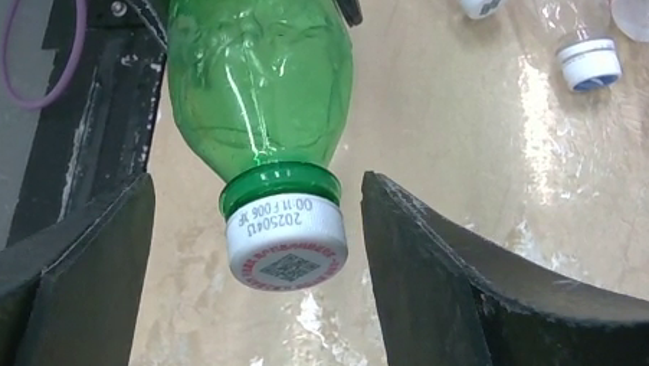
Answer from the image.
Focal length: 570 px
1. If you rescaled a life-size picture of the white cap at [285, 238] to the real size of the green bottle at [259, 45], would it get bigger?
Yes
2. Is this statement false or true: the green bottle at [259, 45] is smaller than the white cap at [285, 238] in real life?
False
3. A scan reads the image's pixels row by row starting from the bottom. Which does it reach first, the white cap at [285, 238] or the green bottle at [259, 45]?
The white cap
